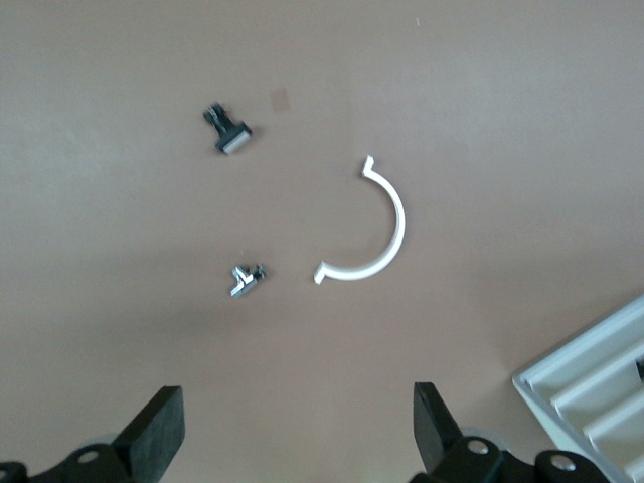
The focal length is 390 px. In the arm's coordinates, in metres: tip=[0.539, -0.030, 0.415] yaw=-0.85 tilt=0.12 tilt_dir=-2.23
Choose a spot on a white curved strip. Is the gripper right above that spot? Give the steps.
White curved strip: pixel (325, 271)
Spot straight below the gripper: (311, 229)
Gap right in the picture: about 0.020 m
Gap up in the picture: about -0.061 m
Picture right, in the arm's axes = (cos(yaw), sin(yaw)) = (cos(-0.85), sin(-0.85)) = (0.660, -0.751)
Picture up, in the arm's axes = (-sin(yaw), cos(yaw)) = (0.751, 0.660)
Move = gap right * picture right + gap up * picture up = 0.020 * (0.660, -0.751) + (-0.061) * (0.751, 0.660) = (-0.033, -0.055) m
Target = tip + move = (0.539, -0.030) + (-0.033, -0.055) = (0.506, -0.085) m
Length of the move = sqrt((-0.033)^2 + (-0.055)^2) = 0.064 m
Lined up (within 0.02 m)? 0.064 >= 0.02, so no
